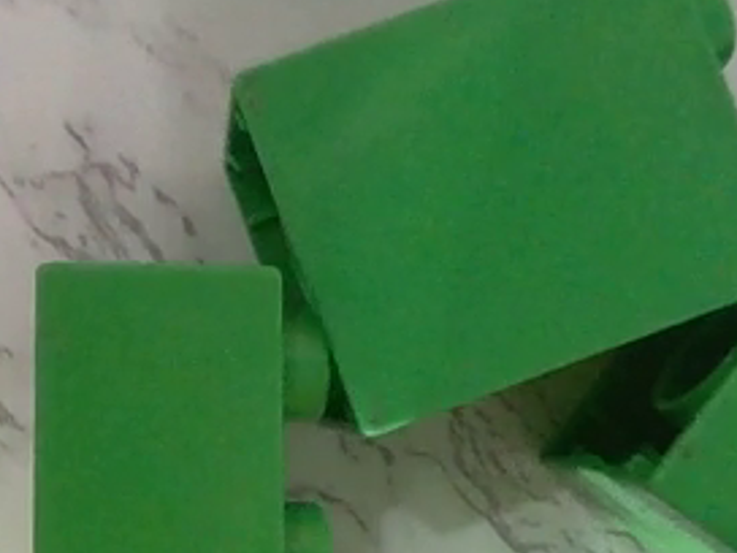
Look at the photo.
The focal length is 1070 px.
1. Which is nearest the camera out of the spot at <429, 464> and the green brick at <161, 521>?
The green brick at <161, 521> is closer.
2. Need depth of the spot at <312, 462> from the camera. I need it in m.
Approximately 0.117 m.
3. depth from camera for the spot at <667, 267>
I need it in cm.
The camera is 9.1 cm from the spot at <667, 267>.
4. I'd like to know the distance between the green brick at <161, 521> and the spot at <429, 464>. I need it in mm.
Roughly 45 mm in a straight line.
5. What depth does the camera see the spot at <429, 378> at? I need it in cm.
That's 8.8 cm.
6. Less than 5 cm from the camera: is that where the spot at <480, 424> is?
No
